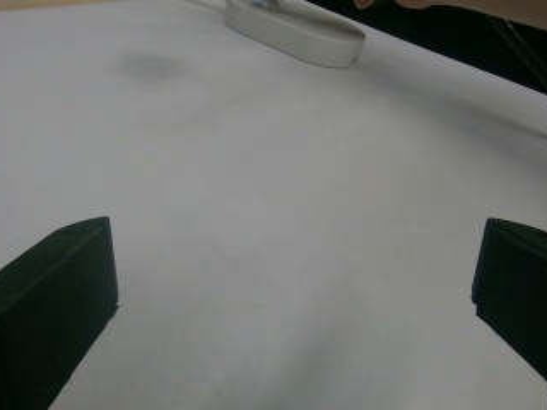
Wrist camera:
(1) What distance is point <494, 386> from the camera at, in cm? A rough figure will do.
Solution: 17 cm
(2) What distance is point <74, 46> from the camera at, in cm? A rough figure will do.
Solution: 33 cm
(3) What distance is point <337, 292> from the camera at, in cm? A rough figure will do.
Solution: 19 cm
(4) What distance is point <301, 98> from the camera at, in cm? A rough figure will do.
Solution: 35 cm
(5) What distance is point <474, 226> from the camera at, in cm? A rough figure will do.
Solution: 26 cm
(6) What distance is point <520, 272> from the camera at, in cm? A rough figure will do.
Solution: 8 cm
